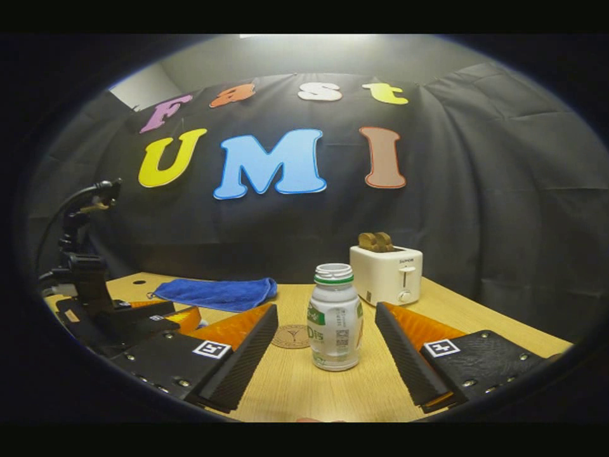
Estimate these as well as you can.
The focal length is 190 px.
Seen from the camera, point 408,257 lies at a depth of 36.8 cm.
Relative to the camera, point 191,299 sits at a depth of 40.7 cm.
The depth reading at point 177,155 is 61.1 cm.
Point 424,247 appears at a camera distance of 56.8 cm.
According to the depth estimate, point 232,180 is 59.4 cm from the camera.
